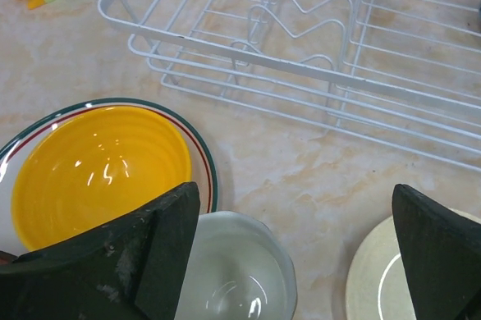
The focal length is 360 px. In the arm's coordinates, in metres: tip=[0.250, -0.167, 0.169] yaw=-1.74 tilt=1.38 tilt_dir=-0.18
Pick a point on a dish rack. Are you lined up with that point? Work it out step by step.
Dish rack: pixel (332, 38)
Spot straight below the gripper: (286, 266)
Error right in the picture: about 0.049 m
Error up in the picture: about 0.245 m
Picture right, in the arm's axes = (cos(yaw), sin(yaw)) = (cos(-1.74), sin(-1.74)) = (-0.168, -0.986)
Picture up, in the arm's axes = (-sin(yaw), cos(yaw)) = (0.986, -0.168)
Move = error right * picture right + error up * picture up = 0.049 * (-0.168, -0.986) + 0.245 * (0.986, -0.168) = (0.233, -0.089) m
New position = tip + move = (0.250, -0.167) + (0.233, -0.089) = (0.483, -0.256) m
Distance to move = sqrt(0.233^2 + (-0.089)^2) = 0.249 m
Lined up (within 0.02 m)? 0.249 >= 0.02, so no
